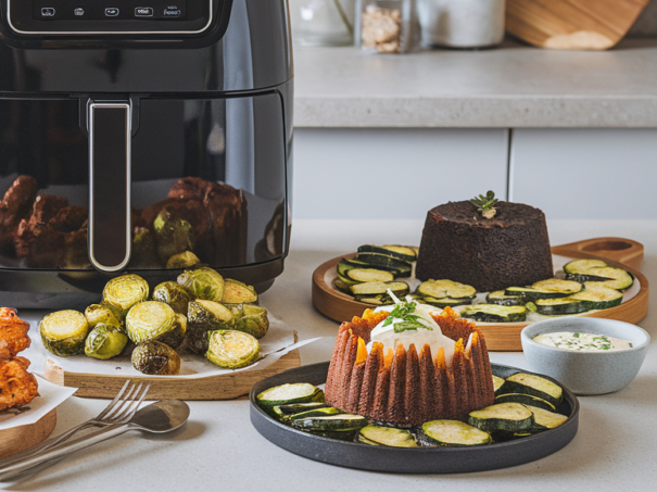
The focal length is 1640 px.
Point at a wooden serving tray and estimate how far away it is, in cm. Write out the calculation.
Pixel: (508, 331)
Opposite edges: (315, 304), (645, 278)
Span in pixels = sqrt((645 - 315)^2 + (304 - 278)^2) = 331 px
Actual span: about 27.0 cm
Depth = focal length * actual span / span in pixels = 1640 * 27.0 / 331 = 133.8 cm
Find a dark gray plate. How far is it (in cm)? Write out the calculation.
Pixel: (407, 453)
Opposite edges: (250, 419), (564, 446)
Span in pixels = sqrt((564 - 250)^2 + (446 - 419)^2) = 315 px
Actual span: about 20.6 cm
Depth = focal length * actual span / span in pixels = 1640 * 20.6 / 315 = 107.3 cm
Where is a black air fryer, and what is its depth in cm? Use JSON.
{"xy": [106, 92], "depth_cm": 129.0}
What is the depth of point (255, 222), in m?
1.327
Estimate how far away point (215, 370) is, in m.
1.186
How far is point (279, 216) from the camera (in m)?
1.344
